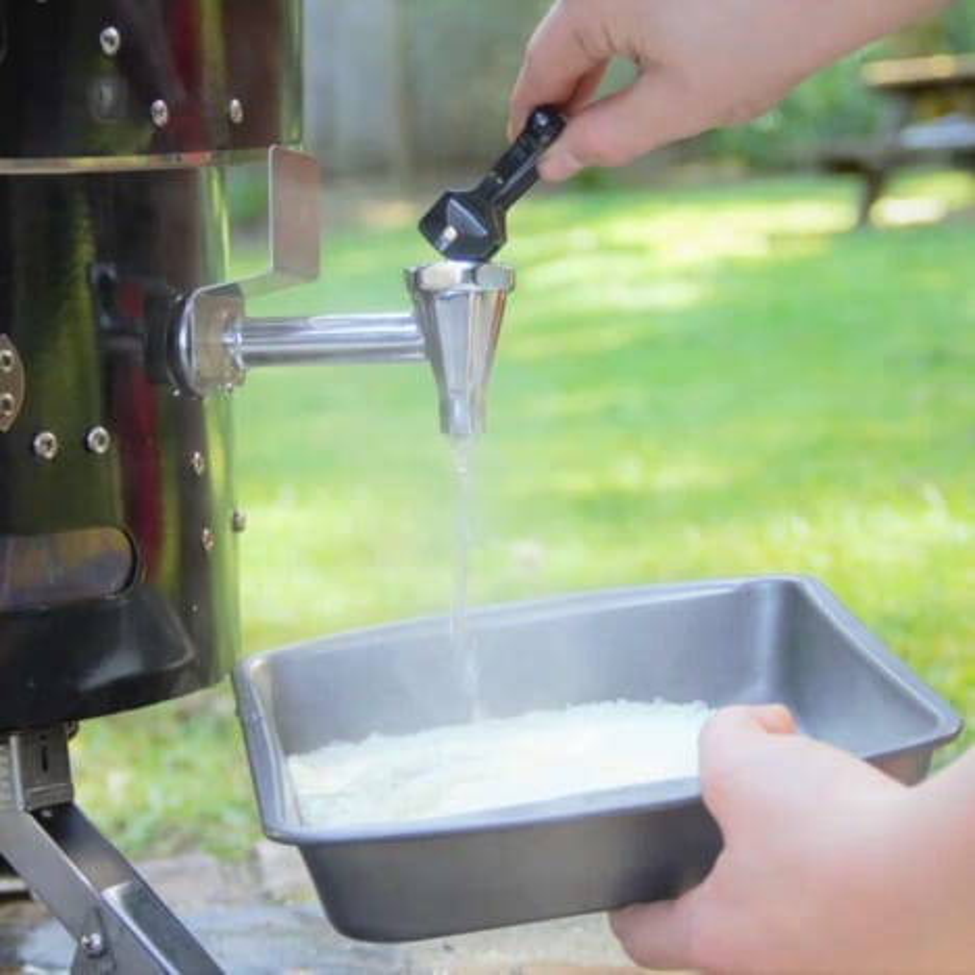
Let me know the depth of the metal baking pan. [centimeters] Tell me briefly. It's 117.5 cm away.
Along the viewing direction, how far away is the surface at column 90, row 96 (centimeters)? Tell me briefly. The depth is 103.2 cm.
Not the pixel distance, the real one: how far is the metal baking pan at column 565, row 671 from the surface at column 76, row 61 (centimeters)? Tell me briefly. ~30.7 cm
The surface at column 55, row 288 closer than 300 cm to the lens? Return a boolean. true
